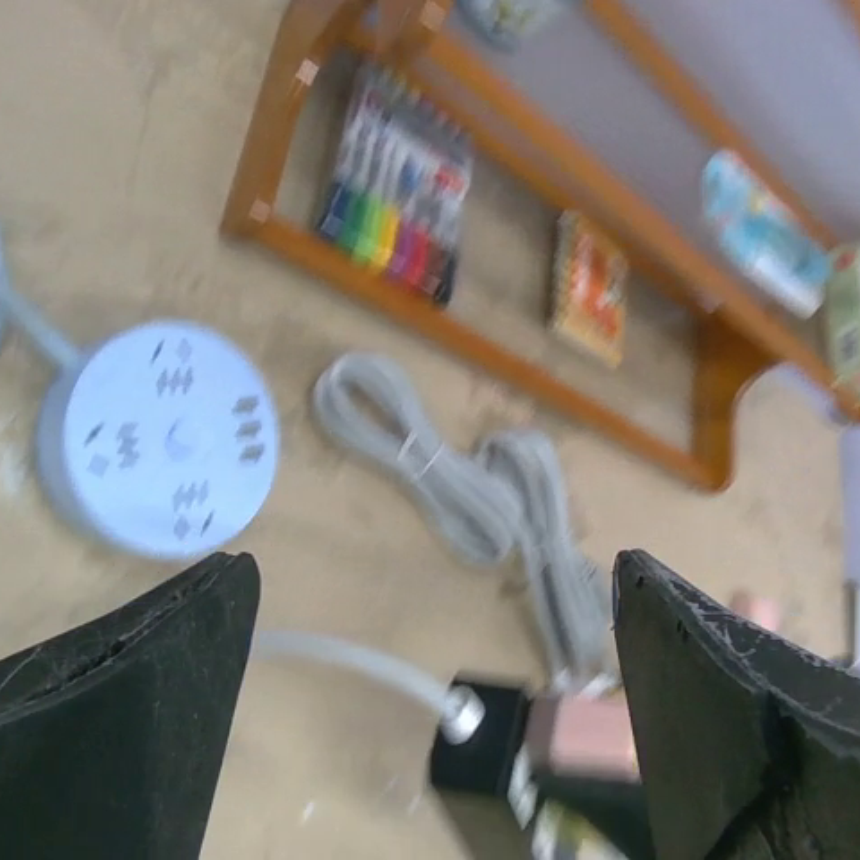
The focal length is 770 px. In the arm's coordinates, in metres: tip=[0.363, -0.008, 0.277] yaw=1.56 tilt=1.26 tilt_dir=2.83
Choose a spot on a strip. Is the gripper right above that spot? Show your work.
Strip: pixel (490, 762)
Where the gripper would land: (47, 631)
Gap right in the image ≈ 0.120 m
Gap up in the image ≈ -0.050 m
Image right, in the arm's axes = (cos(yaw), sin(yaw)) = (cos(1.56), sin(1.56)) = (0.011, 1.000)
Image up, in the arm's axes = (-sin(yaw), cos(yaw)) = (-1.000, 0.011)
Move = gap right × image right + gap up × image up = 0.120 × (0.011, 1.000) + (-0.050) × (-1.000, 0.011) = (0.051, 0.119) m
Target = tip + move = (0.363, -0.008) + (0.051, 0.119) = (0.414, 0.111) m
Distance to move = √(0.051² + 0.119²) = 0.129 m
Lined up (within 0.02 m)? 0.129 ≥ 0.02, so no
